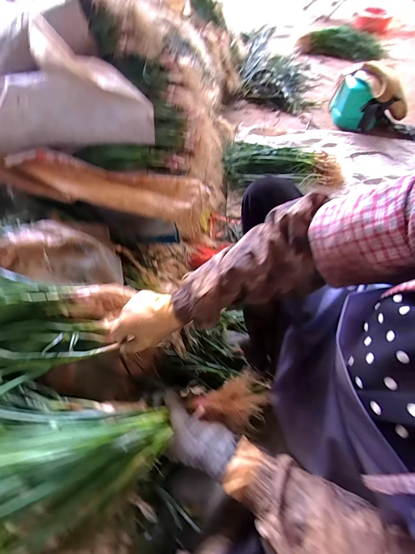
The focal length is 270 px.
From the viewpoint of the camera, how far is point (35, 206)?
2.378 ft

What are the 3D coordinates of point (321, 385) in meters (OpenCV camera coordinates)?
(0.189, 0.179, 0.443)

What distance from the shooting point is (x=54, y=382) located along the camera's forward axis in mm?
504

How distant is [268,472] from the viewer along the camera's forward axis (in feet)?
1.101

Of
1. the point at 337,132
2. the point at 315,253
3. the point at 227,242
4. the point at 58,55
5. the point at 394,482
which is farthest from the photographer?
the point at 337,132

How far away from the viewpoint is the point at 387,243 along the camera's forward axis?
266 mm

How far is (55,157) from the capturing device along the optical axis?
656 millimetres

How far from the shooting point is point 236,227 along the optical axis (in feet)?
3.318

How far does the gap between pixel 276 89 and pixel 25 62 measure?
3.496 ft

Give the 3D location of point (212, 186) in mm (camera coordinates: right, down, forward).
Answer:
(20, -350, 1037)

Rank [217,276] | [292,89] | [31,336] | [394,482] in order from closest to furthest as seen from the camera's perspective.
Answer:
[394,482]
[217,276]
[31,336]
[292,89]

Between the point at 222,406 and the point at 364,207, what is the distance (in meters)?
0.328

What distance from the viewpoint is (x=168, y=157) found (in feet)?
2.384

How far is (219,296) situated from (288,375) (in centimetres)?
20.0

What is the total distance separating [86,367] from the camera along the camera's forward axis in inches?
20.57

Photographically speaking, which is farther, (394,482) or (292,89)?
(292,89)

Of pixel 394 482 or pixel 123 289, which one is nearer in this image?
pixel 394 482

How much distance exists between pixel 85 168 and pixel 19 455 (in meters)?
0.587

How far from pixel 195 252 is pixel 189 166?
0.884 feet

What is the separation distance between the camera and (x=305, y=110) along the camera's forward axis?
50.34 inches

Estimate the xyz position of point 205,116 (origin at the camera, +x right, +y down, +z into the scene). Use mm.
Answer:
(-5, -415, 692)

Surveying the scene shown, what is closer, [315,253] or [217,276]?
[315,253]

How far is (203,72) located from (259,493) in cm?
89.3
